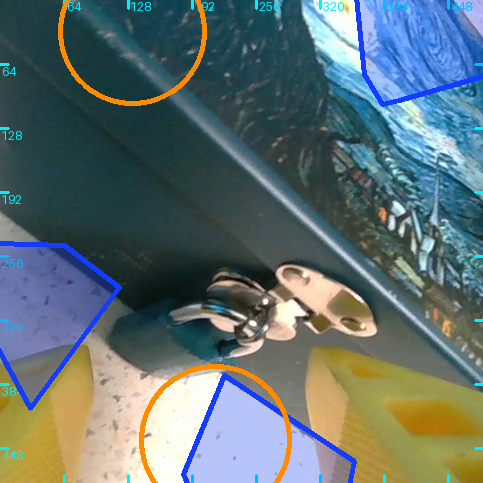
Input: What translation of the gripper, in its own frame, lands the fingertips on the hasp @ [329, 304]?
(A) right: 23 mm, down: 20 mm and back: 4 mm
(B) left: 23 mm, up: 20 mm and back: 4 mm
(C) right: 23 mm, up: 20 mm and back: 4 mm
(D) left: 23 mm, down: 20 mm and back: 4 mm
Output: (C) right: 23 mm, up: 20 mm and back: 4 mm
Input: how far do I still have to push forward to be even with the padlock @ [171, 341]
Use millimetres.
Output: 9 mm
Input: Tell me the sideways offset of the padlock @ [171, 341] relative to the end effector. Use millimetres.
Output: left: 6 mm
